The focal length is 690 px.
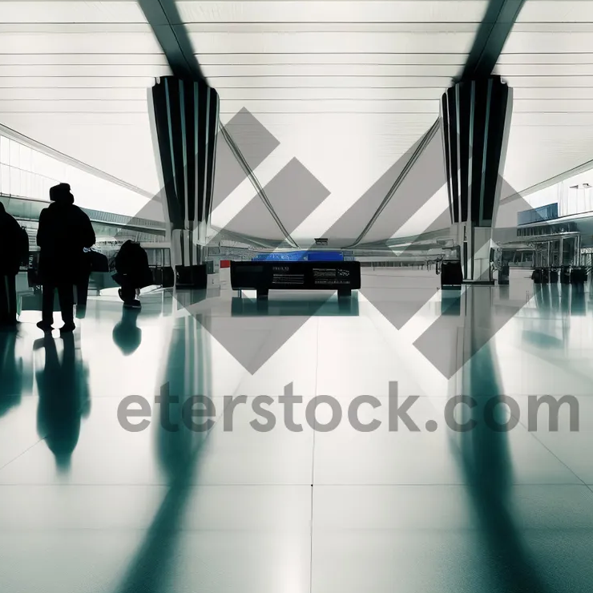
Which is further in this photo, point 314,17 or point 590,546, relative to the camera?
point 314,17

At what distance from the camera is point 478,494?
2.65m

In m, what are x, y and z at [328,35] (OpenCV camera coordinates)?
(0.94, -7.48, 19.48)

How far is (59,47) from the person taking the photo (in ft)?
70.5

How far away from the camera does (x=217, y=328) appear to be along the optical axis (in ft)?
30.8

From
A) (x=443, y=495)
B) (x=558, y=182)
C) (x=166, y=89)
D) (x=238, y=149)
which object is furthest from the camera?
(x=558, y=182)

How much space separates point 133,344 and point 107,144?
36.6 meters

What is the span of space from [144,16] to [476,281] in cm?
1442

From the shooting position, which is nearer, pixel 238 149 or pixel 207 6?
pixel 207 6

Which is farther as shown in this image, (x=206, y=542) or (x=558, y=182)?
(x=558, y=182)

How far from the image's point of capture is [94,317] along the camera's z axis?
11423 millimetres

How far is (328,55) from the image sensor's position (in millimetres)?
21531

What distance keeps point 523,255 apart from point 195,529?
54340 millimetres

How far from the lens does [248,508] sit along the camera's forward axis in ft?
8.37

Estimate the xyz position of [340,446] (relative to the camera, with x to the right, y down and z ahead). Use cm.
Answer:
(22, 71, 333)

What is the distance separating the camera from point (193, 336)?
8.21m

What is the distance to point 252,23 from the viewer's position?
18557 millimetres

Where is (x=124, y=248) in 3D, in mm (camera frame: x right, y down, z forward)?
(-3447, -980, 14242)

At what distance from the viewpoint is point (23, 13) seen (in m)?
18.4

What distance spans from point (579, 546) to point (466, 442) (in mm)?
1209

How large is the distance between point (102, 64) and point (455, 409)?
2227 cm

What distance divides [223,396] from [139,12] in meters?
16.1

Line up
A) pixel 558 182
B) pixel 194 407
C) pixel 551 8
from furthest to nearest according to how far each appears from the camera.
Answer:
1. pixel 558 182
2. pixel 551 8
3. pixel 194 407
